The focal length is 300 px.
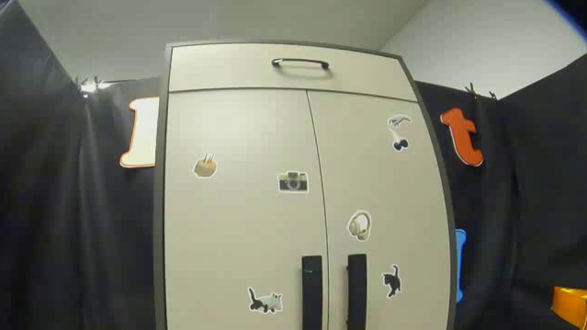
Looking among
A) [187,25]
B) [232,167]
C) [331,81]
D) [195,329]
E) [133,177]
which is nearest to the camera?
[195,329]

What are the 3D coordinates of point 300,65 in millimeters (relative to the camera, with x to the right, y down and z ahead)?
(27, -238, 592)

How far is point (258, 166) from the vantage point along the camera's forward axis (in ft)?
1.56

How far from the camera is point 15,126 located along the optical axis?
490mm

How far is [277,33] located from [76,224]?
231.7cm

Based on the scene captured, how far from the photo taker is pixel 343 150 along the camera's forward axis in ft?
1.71

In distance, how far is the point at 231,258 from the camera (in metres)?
0.41

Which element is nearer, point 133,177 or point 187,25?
point 133,177

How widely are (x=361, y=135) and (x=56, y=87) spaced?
0.92m

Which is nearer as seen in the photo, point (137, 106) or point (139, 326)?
point (139, 326)

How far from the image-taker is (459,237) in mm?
923

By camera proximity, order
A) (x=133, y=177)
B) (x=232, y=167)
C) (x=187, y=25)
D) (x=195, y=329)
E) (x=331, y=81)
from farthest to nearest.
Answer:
1. (x=187, y=25)
2. (x=133, y=177)
3. (x=331, y=81)
4. (x=232, y=167)
5. (x=195, y=329)

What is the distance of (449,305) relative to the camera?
17.96 inches

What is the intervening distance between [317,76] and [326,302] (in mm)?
477

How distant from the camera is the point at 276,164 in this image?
1.589 feet

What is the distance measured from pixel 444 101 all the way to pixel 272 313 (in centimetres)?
119.0

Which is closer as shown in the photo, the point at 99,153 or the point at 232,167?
the point at 232,167

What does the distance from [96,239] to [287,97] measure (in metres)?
0.77

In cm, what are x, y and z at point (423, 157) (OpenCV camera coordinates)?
(26.4, -3.1, 55.9)

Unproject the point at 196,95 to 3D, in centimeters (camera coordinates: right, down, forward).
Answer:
(-16.9, -15.3, 51.3)

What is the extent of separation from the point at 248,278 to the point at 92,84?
112.4 cm

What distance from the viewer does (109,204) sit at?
81.8 cm

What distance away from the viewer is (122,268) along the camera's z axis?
0.75 m
